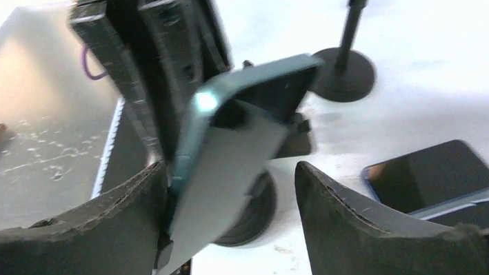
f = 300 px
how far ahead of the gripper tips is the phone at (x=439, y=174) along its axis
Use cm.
Around 10.8 centimeters to go.
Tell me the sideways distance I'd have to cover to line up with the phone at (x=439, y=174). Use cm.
I'd say 25.7 centimeters right.
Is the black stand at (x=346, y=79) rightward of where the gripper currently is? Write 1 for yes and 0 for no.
1
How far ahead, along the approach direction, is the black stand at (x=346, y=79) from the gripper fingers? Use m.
Looks like 0.272 meters.
